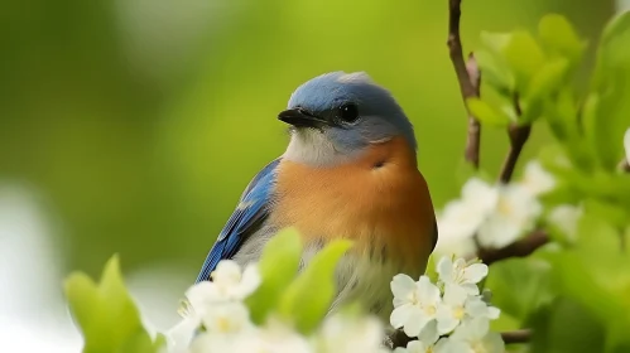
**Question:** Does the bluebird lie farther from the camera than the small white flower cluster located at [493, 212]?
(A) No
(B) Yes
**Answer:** B

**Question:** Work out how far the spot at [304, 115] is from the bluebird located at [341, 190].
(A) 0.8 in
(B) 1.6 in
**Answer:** B

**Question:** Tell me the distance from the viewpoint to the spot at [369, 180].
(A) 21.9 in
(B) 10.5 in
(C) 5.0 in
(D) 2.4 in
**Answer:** A

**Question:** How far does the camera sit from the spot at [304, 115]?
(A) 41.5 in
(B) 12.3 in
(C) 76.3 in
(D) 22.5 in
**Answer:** D

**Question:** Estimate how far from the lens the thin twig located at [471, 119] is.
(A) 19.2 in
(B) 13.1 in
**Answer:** A

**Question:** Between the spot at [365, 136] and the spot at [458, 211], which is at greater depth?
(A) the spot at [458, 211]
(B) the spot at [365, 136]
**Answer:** B

